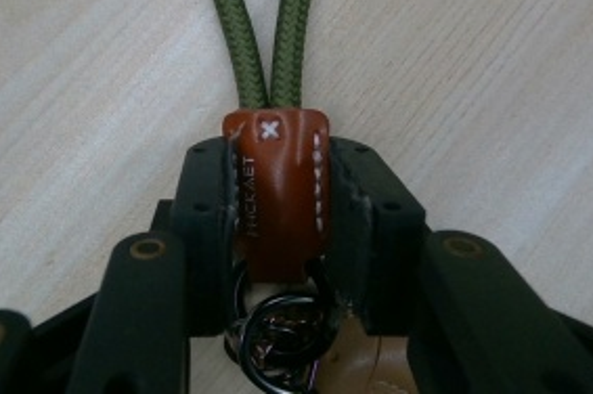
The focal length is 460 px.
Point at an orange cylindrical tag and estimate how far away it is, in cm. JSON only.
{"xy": [279, 137], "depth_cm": 8.8}
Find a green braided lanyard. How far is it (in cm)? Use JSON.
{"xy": [288, 63], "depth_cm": 10.9}
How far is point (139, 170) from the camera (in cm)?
11.3
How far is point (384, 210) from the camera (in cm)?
6.8
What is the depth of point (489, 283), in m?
0.058
